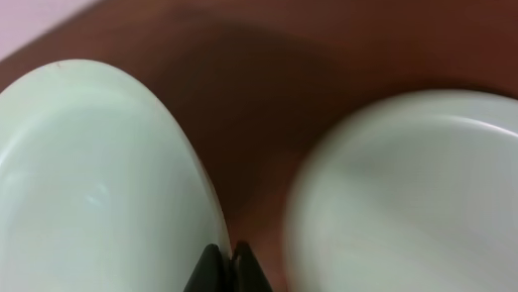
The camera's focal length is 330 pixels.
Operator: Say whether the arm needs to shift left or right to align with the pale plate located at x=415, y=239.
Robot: Should be right.
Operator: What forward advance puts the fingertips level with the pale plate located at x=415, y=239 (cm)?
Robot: Something like 9.8cm.
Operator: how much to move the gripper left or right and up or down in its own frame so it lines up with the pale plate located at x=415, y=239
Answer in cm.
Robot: Shift 12.8cm right and 7.1cm down.
